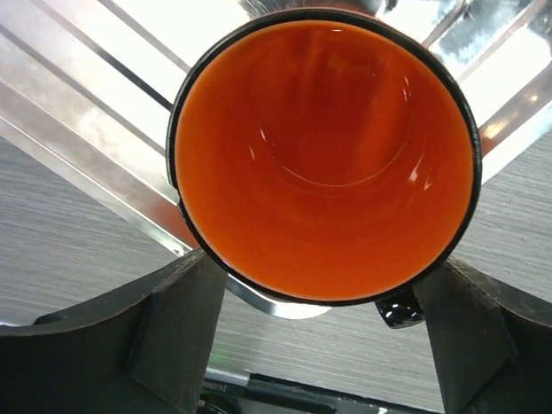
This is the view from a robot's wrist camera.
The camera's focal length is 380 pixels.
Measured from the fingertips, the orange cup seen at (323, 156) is 6 cm away.
